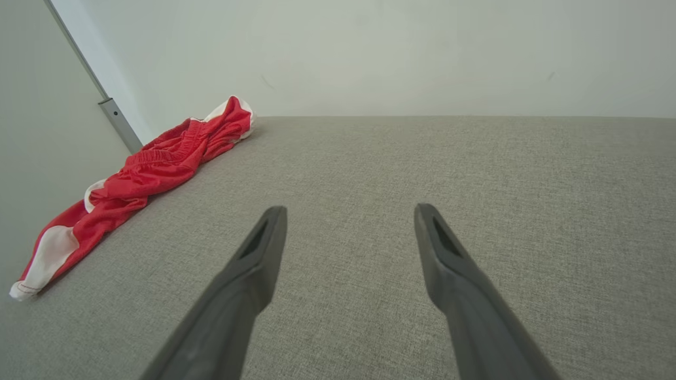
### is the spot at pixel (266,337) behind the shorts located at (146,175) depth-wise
No

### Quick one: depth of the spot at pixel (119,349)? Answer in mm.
Maybe 235 mm.

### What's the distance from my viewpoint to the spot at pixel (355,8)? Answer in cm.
Somewhere near 52.6 cm.

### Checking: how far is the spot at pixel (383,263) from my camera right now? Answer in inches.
About 8.5 in.

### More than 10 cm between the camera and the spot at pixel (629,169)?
Yes

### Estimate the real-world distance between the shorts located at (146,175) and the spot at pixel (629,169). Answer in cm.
They're about 47.2 cm apart.

